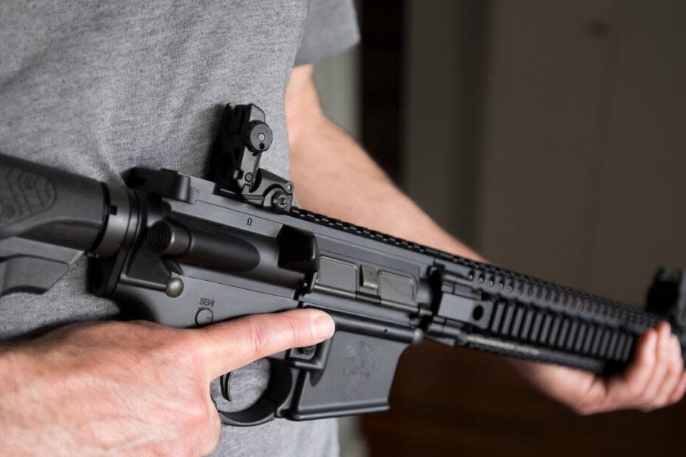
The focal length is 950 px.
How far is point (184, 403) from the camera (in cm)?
44.3
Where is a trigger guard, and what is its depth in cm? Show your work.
Pixel: (265, 400)
Edge pixels: (231, 426), (293, 374)
Apparent size = √((293 - 231)² + (426 - 374)²) = 81 px
Physical size ≈ 4.4 cm
Distance = focal length · physical size / apparent size = 950 · 4.4 / 81 = 51.6 cm
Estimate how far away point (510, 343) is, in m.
0.668
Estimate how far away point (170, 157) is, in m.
0.468
